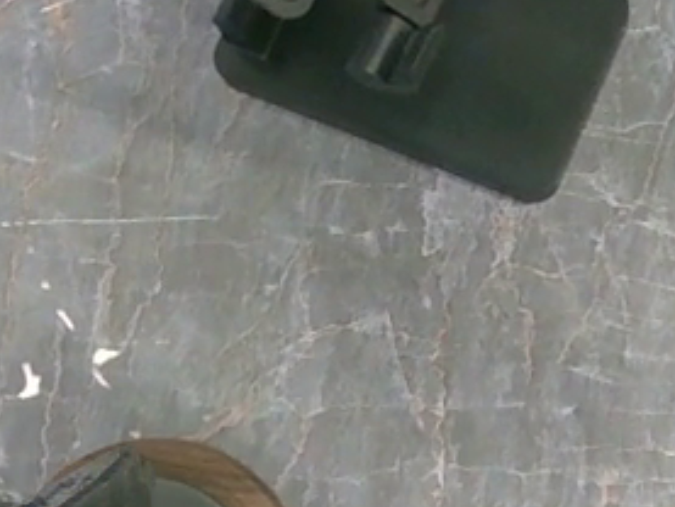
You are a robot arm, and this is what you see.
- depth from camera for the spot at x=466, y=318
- 31.1 centimetres
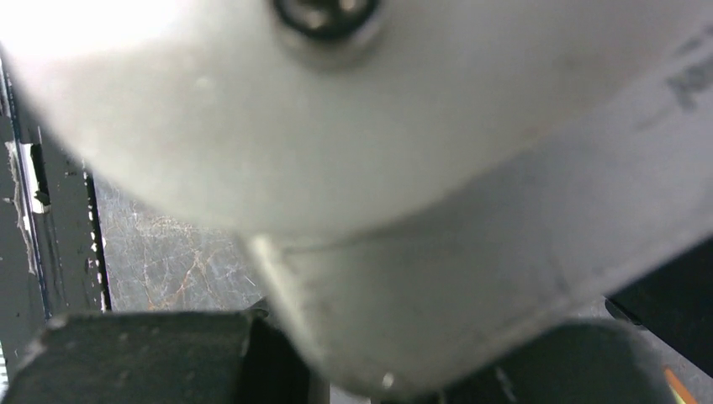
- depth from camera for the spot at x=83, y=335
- 3.3 centimetres
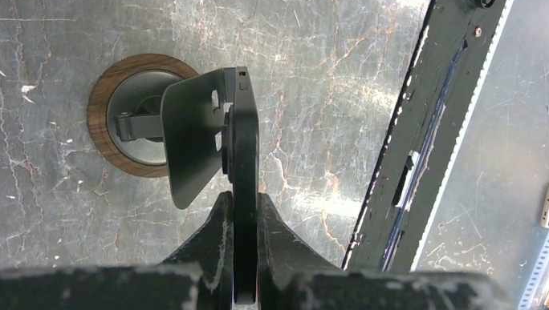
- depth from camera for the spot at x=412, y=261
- 46.1 centimetres
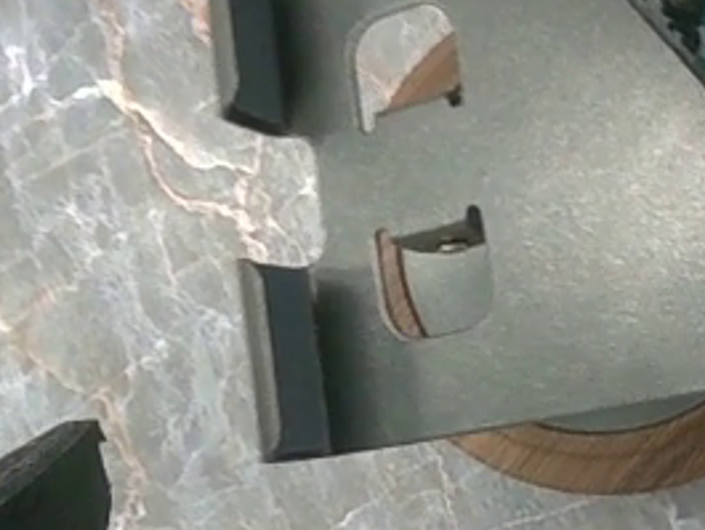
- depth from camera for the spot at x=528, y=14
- 13.8 centimetres
